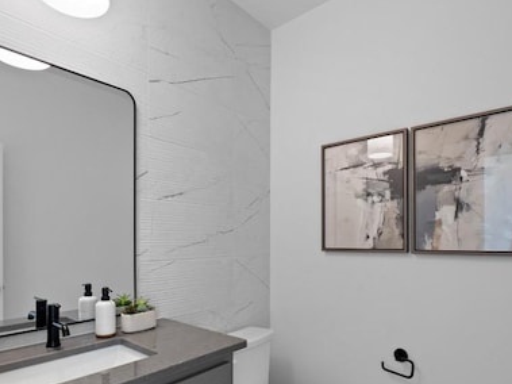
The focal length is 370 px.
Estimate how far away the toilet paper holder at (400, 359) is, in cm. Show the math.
Edge pixels: (380, 365), (415, 365)
True size ~ 17.9 cm
Size in pixels = 415 - 380 = 35 px
Distance = focal length * true size / size in pixels = 370 * 17.9 / 35 = 189.2 cm
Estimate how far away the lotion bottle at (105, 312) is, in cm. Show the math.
Edge pixels: (104, 286), (106, 337)
True size ~ 19.5 cm
Size in pixels = sqrt((106 - 104)**2 + (337 - 286)**2) = 51 px
Distance = focal length * true size / size in pixels = 370 * 19.5 / 51 = 141.5 cm
